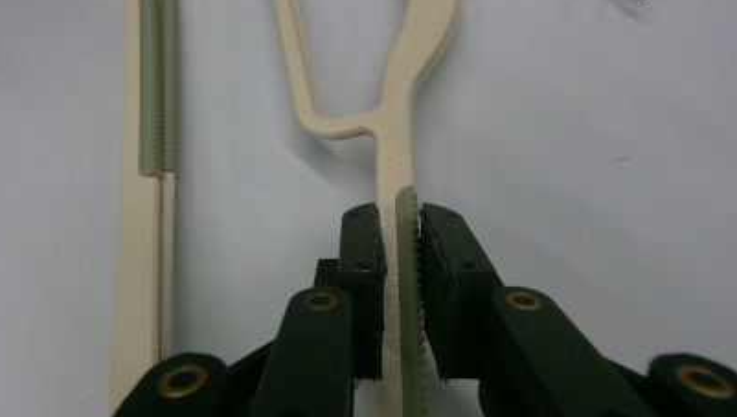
real distance the surface at (78, 116) to the surface at (48, 217)	1.5 in
the surface at (48, 217) depth from viewpoint	5.0 in
the surface at (386, 160) camera range	4.1 in
the surface at (618, 237) / the surface at (258, 269) distance	4.4 in
the surface at (293, 315) distance to camera	2.5 in
